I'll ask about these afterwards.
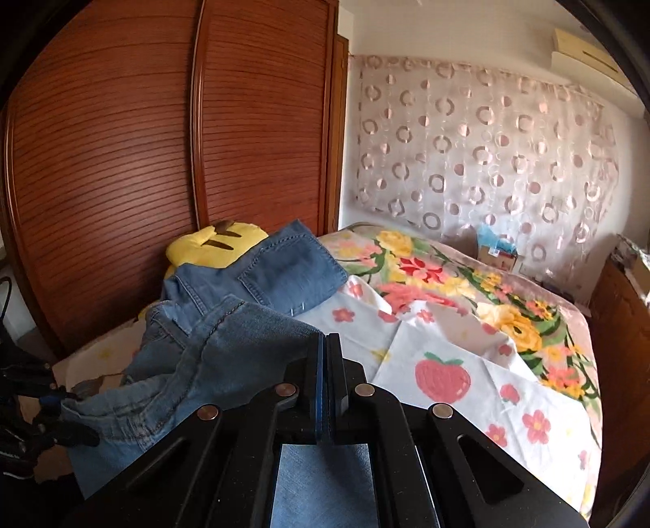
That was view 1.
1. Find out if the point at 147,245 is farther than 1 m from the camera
no
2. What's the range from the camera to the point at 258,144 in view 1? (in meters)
0.78
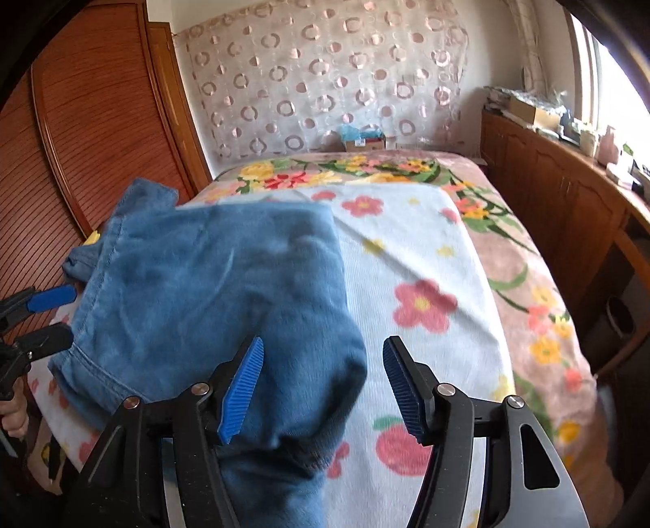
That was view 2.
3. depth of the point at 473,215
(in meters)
0.75
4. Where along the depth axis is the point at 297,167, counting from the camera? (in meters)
1.25
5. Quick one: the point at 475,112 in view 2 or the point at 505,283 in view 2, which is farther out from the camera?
point at 475,112 in view 2
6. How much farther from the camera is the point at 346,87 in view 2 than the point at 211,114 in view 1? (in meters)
0.90
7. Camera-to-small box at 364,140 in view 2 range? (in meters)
1.60
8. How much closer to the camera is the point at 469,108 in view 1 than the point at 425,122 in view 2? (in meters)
0.31
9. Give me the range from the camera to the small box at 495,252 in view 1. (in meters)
1.43
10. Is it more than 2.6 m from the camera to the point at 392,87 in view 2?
no
